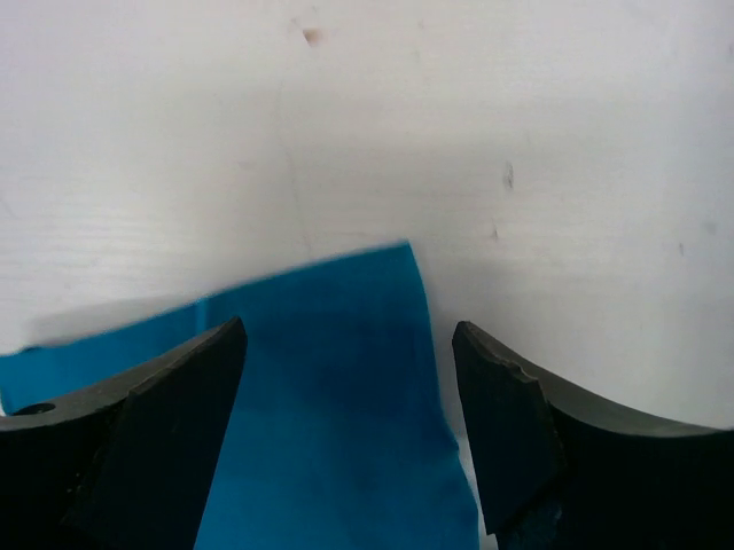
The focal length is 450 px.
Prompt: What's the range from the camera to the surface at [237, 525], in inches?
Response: approximately 6.5 in

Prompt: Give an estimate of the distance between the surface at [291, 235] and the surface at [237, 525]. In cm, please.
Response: approximately 10.9 cm

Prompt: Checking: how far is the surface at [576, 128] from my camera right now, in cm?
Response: approximately 14.0 cm

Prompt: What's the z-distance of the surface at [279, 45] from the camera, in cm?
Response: approximately 15.1 cm

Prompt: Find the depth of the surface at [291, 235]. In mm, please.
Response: approximately 156 mm

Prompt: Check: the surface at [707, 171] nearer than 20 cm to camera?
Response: yes

